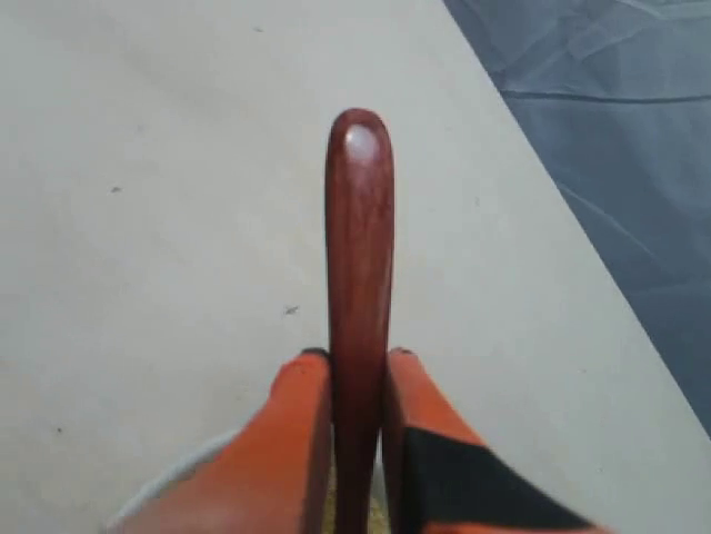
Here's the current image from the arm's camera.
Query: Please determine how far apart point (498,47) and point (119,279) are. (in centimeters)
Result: Roughly 40.6 cm.
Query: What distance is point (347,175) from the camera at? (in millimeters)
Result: Somewhere near 98 mm.
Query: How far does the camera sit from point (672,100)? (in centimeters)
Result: Depth: 43.7 cm.
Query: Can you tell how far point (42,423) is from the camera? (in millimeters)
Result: Depth: 169 mm.
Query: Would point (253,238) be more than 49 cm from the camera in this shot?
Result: No.
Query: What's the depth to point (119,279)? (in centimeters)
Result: Its depth is about 19.1 cm.
